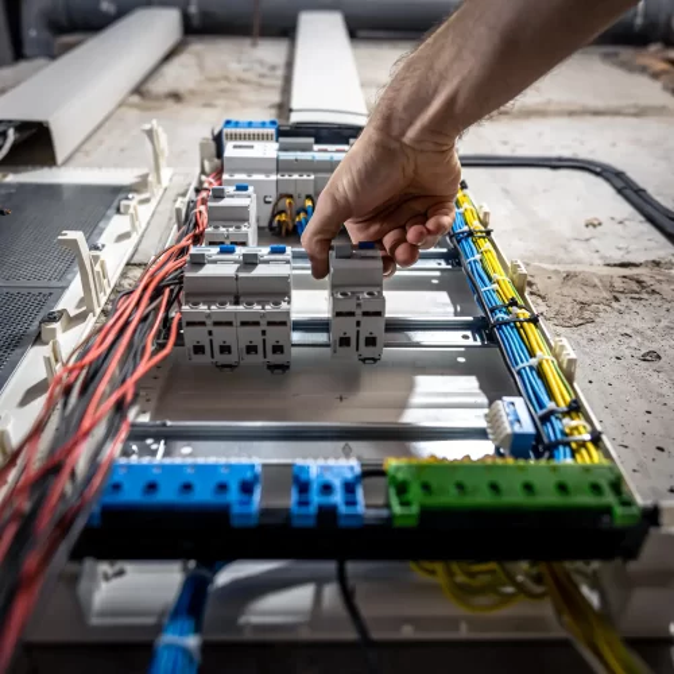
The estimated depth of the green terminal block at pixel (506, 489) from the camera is 47.3 cm.
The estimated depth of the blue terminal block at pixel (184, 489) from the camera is 47.0 cm.
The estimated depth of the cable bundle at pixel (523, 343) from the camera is 59.6 cm.
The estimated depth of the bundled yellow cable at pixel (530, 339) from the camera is 59.3 cm.
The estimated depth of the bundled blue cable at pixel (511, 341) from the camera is 59.8 cm.
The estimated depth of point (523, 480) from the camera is 47.8 cm.
